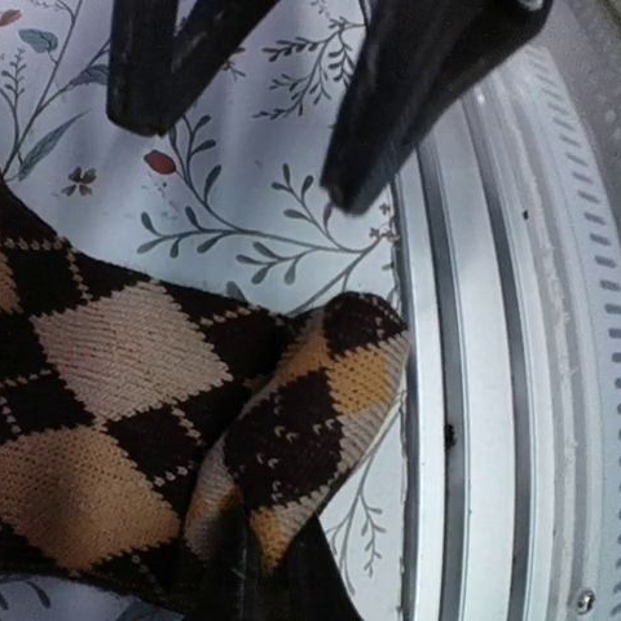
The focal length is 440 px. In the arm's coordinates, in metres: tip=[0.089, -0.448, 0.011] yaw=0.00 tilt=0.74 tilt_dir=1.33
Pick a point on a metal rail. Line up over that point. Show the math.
Metal rail: pixel (483, 388)
Where the gripper would land: (273, 527)
Error right in the image ~ 0.073 m
Error up in the image ~ 0.033 m
Image right, in the arm's axes = (cos(yaw), sin(yaw)) = (cos(0.00), sin(0.00)) = (1.000, 0.000)
Image up, in the arm's axes = (-sin(yaw), cos(yaw)) = (0.000, 1.000)
Move = error right * image right + error up * image up = 0.073 * (1.000, 0.000) + 0.033 * (0.000, 1.000) = (0.073, 0.033) m
New position = tip + move = (0.089, -0.448) + (0.073, 0.033) = (0.162, -0.415) m
Distance to move = sqrt(0.073**2 + 0.033**2) = 0.080 m
Lined up before moving (within 0.02 m)? 0.080 >= 0.02, so no
